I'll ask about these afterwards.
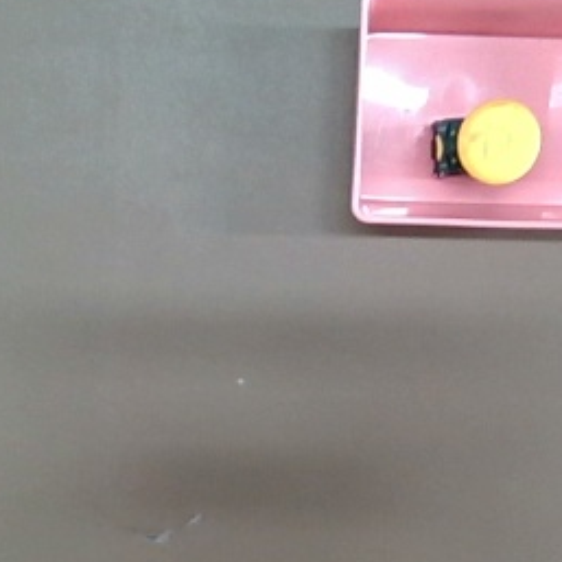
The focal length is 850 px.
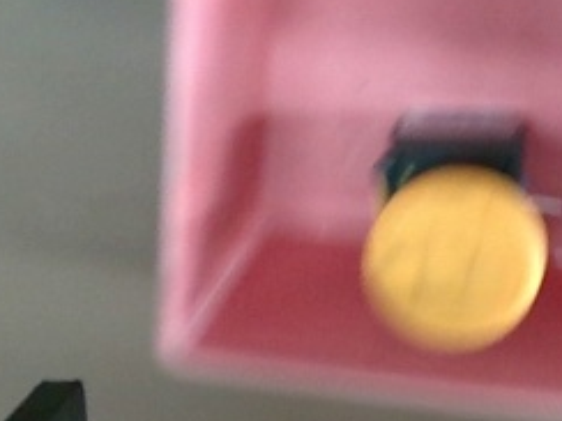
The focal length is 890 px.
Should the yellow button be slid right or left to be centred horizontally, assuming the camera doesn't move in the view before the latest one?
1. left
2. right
1. left

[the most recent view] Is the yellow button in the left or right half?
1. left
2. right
2. right

